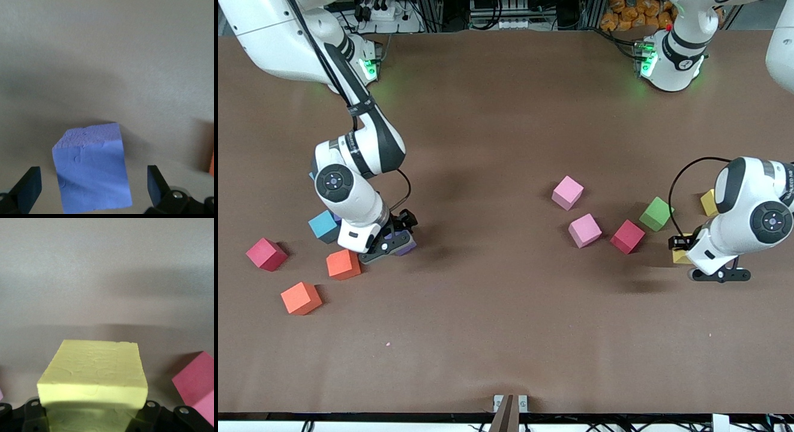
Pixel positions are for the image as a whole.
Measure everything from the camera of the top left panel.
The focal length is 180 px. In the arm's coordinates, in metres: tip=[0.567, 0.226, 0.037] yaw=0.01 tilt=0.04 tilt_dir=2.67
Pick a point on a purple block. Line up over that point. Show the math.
Purple block: pixel (92, 167)
Where the gripper would land: (94, 168)
Gap right in the picture ≈ 0.000 m
Gap up in the picture ≈ 0.009 m
Picture right, in the arm's axes = (cos(yaw), sin(yaw)) = (cos(0.01), sin(0.01)) = (1.000, 0.010)
Picture up, in the arm's axes = (-sin(yaw), cos(yaw)) = (-0.010, 1.000)
Move = gap right · picture right + gap up · picture up = 0.000 · (1.000, 0.010) + 0.009 · (-0.010, 1.000) = (0.000, 0.009) m
Target = tip + move = (0.567, 0.226) + (0.000, 0.009) = (0.567, 0.235) m
Length of the move = √(0.000² + 0.009²) = 0.009 m
Lined up to begin with (within 0.02 m)? 0.009 < 0.02, so yes
